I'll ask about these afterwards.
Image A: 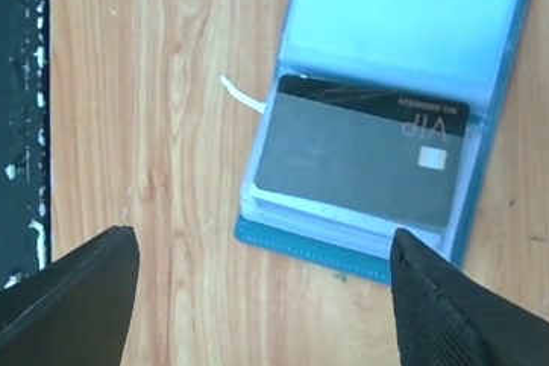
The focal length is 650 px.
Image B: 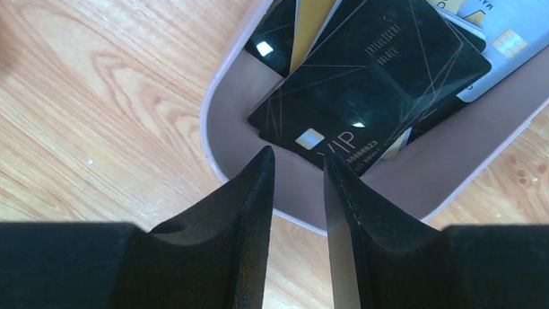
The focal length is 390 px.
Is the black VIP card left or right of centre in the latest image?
Right.
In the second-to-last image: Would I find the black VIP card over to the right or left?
Right.
